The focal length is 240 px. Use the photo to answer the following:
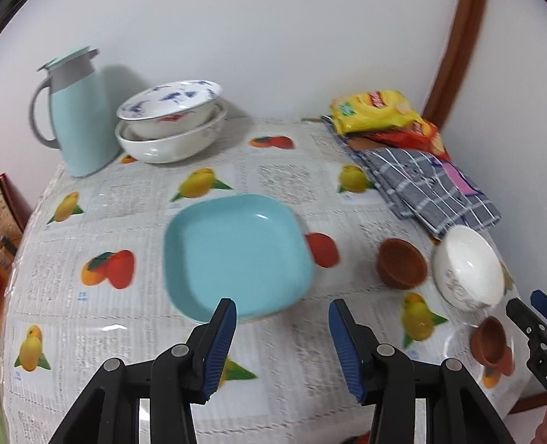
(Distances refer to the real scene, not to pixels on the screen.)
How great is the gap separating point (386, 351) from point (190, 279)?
204 mm

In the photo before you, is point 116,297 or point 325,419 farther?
point 116,297

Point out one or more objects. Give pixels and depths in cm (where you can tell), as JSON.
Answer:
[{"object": "fruit-print tablecloth", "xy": [103, 324], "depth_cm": 19.3}, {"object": "light-blue thermos jug", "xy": [76, 113]}, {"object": "folded grey checked cloth", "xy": [426, 183], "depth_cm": 35.7}, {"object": "square light-blue plate", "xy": [238, 256], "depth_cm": 25.4}]

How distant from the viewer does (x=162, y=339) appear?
196mm

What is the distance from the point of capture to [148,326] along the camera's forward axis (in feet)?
0.663

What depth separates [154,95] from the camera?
380mm

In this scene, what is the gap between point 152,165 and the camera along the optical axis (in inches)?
14.33

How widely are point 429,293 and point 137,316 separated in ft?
1.148

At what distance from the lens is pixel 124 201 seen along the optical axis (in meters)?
0.307

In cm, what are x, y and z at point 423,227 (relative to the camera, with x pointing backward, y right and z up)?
(-32.5, 23.5, -0.4)

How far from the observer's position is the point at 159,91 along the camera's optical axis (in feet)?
1.257

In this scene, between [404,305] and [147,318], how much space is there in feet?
0.948

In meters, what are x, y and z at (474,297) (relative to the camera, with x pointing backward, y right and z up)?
(-0.190, 0.229, -0.079)

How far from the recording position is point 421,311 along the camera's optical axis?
0.773 feet

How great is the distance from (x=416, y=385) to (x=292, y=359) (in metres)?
0.163

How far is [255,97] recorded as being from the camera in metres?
0.479

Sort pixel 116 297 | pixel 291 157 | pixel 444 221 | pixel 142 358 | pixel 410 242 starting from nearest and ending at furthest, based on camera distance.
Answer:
pixel 142 358 < pixel 116 297 < pixel 444 221 < pixel 410 242 < pixel 291 157

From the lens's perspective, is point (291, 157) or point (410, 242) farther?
point (291, 157)
